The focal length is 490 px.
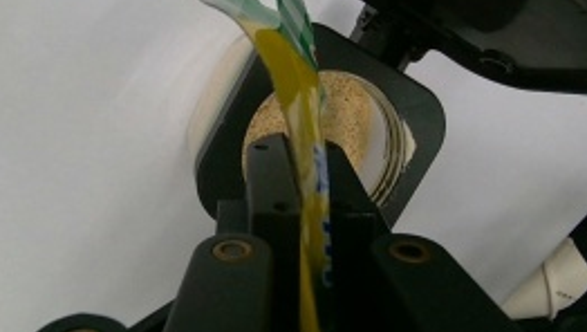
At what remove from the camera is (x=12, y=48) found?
0.673 feet

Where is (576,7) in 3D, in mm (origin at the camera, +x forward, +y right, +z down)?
(99, 54, -30)

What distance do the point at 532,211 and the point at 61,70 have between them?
27.1cm

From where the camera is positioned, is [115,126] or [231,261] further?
[115,126]

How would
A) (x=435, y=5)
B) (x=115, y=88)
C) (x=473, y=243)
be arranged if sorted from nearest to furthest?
(x=435, y=5) < (x=115, y=88) < (x=473, y=243)

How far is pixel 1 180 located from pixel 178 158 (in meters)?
0.085

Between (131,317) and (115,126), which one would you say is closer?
(115,126)

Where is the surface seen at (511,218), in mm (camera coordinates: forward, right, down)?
(300, 127, 31)

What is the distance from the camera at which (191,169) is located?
0.241 meters

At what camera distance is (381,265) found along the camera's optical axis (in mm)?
73

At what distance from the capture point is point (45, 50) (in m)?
0.209

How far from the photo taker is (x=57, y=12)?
0.207 metres

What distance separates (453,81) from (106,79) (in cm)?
17.7

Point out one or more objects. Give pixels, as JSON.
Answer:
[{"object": "pale round roll", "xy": [339, 111]}]

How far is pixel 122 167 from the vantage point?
232 mm

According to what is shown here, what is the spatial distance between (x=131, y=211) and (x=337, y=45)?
0.139 m

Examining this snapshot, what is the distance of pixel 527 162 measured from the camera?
292 mm

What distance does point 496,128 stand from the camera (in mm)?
280
